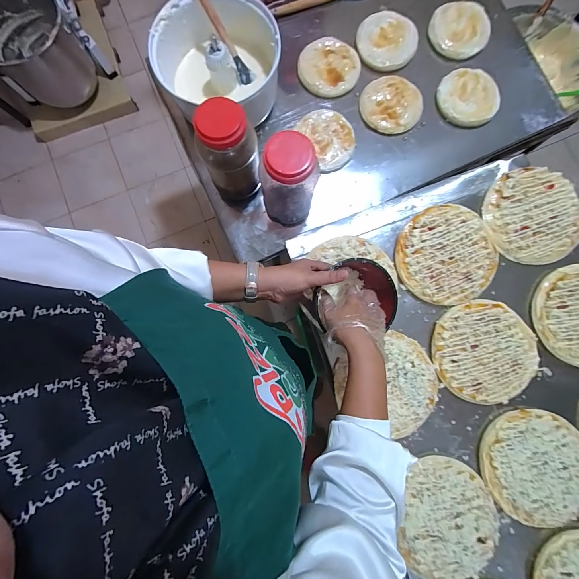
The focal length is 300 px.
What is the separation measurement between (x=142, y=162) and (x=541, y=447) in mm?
1933

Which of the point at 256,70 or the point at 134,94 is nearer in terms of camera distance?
the point at 256,70

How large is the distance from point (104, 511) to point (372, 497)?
0.919ft

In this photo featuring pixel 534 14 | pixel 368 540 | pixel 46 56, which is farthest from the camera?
pixel 46 56

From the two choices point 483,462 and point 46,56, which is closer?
point 483,462

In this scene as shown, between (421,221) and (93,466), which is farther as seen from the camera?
(421,221)

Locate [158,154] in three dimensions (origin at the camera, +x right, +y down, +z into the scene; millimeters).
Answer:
(-703, -725, 1587)

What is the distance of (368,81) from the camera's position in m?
0.758

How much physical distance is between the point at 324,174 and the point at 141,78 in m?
1.563

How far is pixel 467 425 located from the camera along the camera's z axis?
23.54 inches

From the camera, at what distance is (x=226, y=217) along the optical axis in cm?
71.3

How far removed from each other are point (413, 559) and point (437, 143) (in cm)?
90.3

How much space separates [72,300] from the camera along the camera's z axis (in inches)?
5.80

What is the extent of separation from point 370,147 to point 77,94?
61.89 inches

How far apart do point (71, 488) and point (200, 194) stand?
5.142ft

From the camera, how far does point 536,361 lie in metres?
0.593

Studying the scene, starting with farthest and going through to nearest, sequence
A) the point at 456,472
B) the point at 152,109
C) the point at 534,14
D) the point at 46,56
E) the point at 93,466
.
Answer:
the point at 152,109, the point at 46,56, the point at 534,14, the point at 456,472, the point at 93,466

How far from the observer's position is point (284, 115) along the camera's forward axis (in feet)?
2.441

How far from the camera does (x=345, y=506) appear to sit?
0.983 feet

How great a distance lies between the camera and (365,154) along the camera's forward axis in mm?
737

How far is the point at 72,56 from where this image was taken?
1.426 m

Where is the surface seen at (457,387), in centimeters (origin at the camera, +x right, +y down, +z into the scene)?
(33.6, 19.6, 59.0)

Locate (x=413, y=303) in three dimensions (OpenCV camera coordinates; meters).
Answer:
(0.261, 0.029, 0.624)
